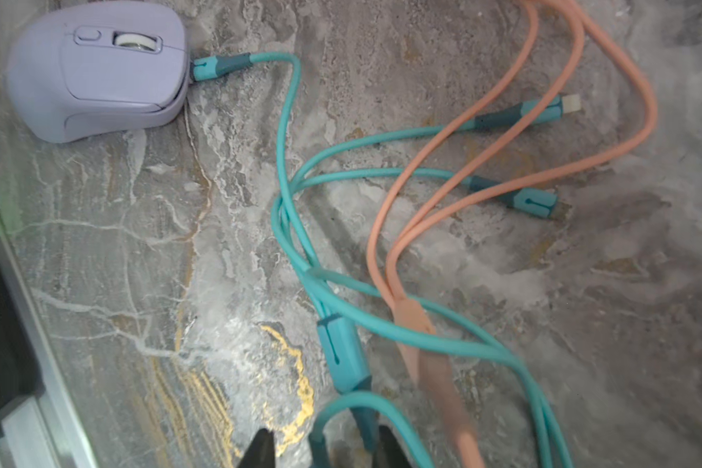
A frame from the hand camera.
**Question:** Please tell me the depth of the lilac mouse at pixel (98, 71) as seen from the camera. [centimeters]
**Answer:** 17.0 cm

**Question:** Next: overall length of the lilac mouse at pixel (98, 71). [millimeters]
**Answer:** 99 mm

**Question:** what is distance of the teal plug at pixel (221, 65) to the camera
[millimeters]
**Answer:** 176 mm

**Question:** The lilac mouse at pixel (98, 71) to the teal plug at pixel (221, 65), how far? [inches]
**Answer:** 2.3 in

